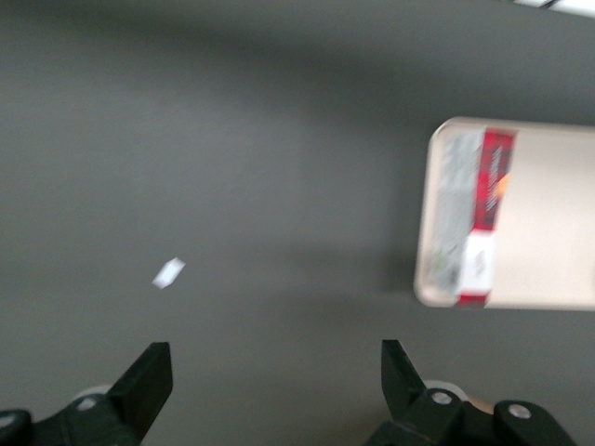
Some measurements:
i need the depth for the tray at 548,241
Use millimeters.
It's roughly 544 mm from the lens.

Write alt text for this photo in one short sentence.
A black two-fingered gripper above a grey surface with a small white scrap and a pale tray holding a red and white package.

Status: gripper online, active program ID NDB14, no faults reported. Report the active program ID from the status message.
NDB14

Estimate the camera's range to the white scrap at 168,273. Use millimeters.
503 mm, roughly.

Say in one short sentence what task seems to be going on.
The gripper seems to be picking up items or placing them in the pale tray.

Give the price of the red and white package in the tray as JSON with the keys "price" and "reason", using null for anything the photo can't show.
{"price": null, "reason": "The photo can't show what the package costs."}

What is the distance between the camera and the box at 483,214, in millimeters?
464 mm from the camera.

